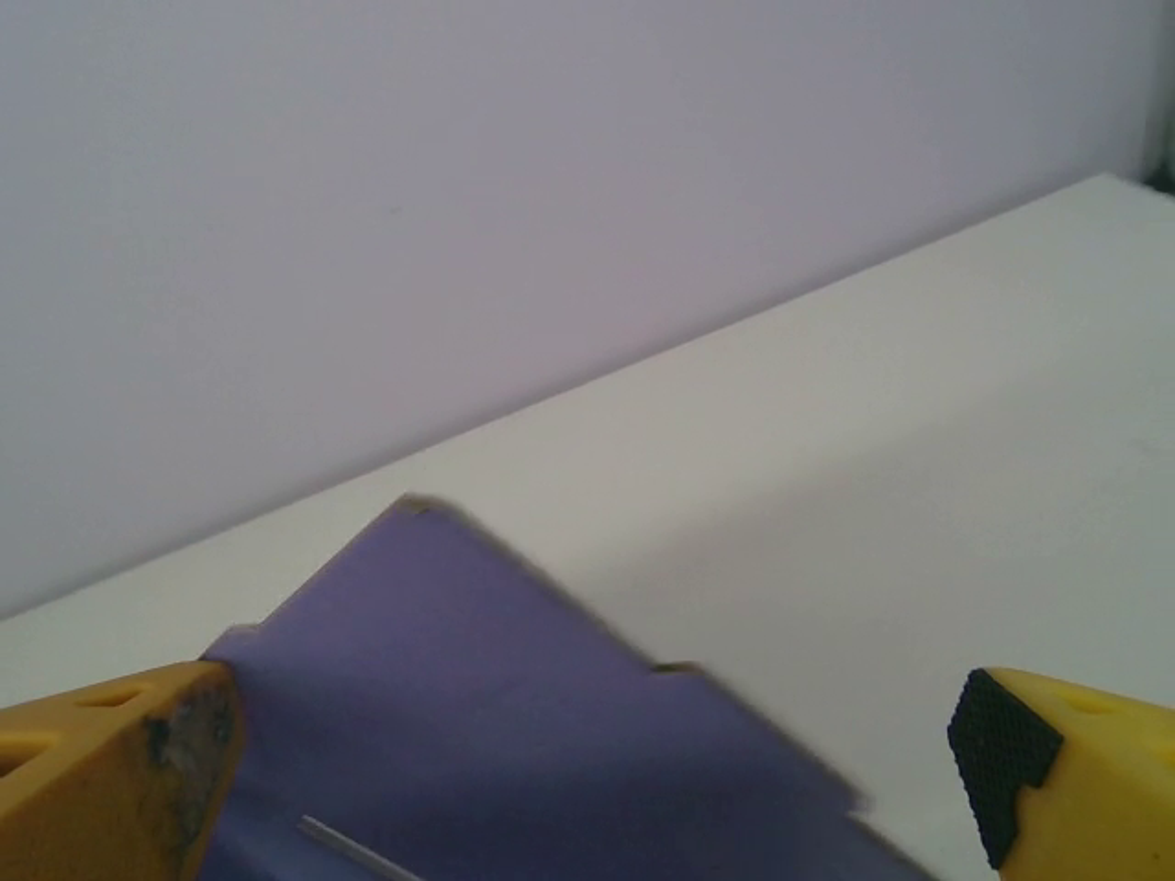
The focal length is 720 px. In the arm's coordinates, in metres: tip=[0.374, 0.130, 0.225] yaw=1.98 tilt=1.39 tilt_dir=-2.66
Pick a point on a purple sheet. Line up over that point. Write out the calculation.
Purple sheet: at (516, 736)
Spot straight below the gripper: below the picture
Error right in the picture ≈ -0.012 m
Error up in the picture ≈ -0.001 m
Picture right, in the arm's axes = (cos(yaw), sin(yaw)) = (cos(1.98), sin(1.98)) = (-0.398, 0.917)
Picture up, in the arm's axes = (-sin(yaw), cos(yaw)) = (-0.917, -0.398)
Move = error right · picture right + error up · picture up = -0.012 · (-0.398, 0.917) + (-0.001) · (-0.917, -0.398) = (0.006, -0.011) m
New position = tip + move = (0.374, 0.130) + (0.006, -0.011) = (0.380, 0.119) m
Length of the move = √(0.006² + (-0.011)²) = 0.013 m
Lined up before moving (within 0.02 m)? 0.013 < 0.02, so yes
